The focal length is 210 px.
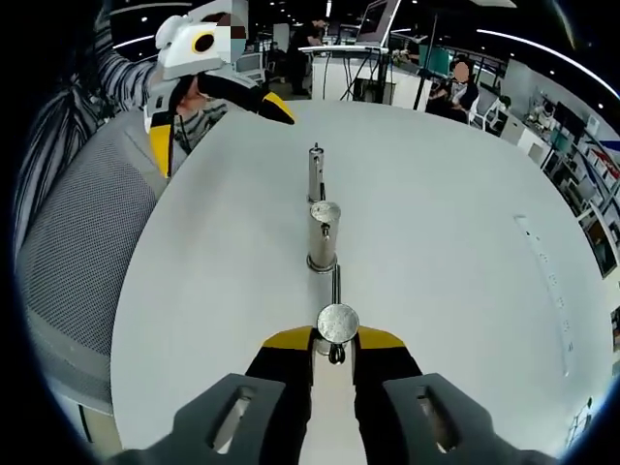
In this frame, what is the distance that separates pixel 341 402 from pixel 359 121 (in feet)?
1.526

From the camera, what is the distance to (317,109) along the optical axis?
16.79 inches

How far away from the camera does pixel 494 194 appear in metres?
0.271

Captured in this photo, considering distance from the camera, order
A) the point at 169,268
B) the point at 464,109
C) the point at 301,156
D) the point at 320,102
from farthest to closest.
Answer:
the point at 464,109 > the point at 320,102 > the point at 301,156 > the point at 169,268

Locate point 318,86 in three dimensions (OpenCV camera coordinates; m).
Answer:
(-0.043, -1.496, 1.645)

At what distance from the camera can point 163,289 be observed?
0.155m

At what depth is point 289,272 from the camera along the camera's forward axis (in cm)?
17.6

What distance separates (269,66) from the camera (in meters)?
3.060

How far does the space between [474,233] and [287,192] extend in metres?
0.243

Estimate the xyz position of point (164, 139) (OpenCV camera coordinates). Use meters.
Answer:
(-0.124, -0.076, 0.111)

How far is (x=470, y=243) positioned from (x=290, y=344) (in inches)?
9.03

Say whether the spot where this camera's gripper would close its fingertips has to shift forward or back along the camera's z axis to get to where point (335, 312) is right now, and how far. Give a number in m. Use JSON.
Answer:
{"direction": "back", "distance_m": 0.026}

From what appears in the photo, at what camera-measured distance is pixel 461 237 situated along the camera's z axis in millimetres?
206

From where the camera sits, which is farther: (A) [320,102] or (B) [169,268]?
(A) [320,102]

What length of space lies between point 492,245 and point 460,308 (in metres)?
0.117

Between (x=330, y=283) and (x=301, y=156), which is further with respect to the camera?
(x=301, y=156)

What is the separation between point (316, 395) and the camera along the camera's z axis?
0.378 feet

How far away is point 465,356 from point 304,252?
18.2 cm

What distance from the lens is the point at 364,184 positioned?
0.252 meters

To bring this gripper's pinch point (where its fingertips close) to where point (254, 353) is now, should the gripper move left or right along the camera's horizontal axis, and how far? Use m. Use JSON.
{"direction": "left", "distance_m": 0.056}

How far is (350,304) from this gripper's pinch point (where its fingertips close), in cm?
4.0

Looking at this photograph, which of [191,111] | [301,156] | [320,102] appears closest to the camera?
[191,111]

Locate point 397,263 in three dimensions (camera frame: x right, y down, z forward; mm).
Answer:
(71, 25, 185)

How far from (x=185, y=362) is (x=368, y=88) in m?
2.887

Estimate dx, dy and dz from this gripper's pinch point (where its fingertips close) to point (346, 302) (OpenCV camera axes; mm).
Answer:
(15, -8, 35)

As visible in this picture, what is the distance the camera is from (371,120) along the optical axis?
0.397m
